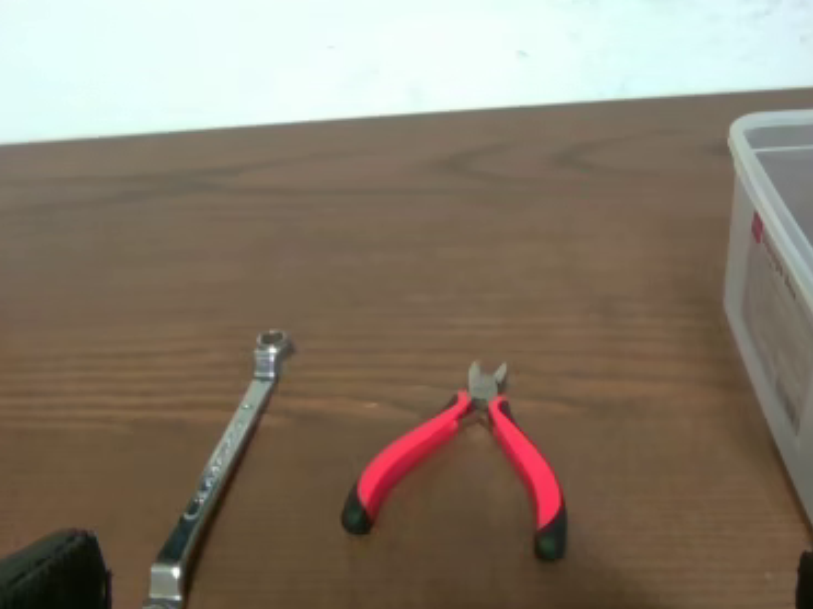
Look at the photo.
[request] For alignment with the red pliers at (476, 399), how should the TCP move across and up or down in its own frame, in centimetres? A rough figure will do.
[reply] It's 1 cm to the right and 10 cm down in the gripper's frame.
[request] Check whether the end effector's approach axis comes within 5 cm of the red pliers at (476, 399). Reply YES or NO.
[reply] NO
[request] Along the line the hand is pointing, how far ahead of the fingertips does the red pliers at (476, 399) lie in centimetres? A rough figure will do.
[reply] 21 cm from the fingertips.
